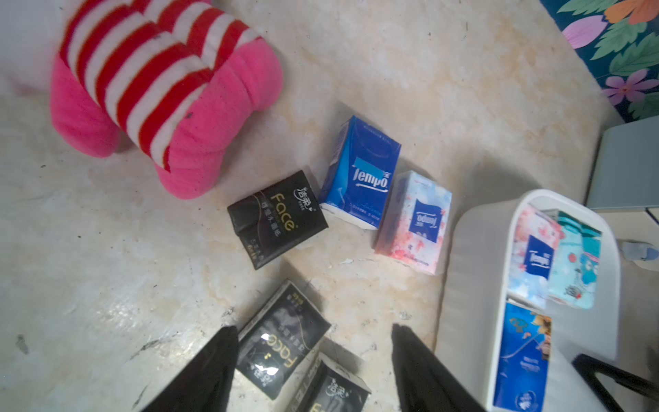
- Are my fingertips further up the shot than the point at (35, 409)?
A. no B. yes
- B
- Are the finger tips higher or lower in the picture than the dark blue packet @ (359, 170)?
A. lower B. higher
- A
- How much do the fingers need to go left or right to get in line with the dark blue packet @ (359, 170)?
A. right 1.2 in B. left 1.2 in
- A
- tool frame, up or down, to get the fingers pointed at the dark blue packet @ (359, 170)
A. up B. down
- A
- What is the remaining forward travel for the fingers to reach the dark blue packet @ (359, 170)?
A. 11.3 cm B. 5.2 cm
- A
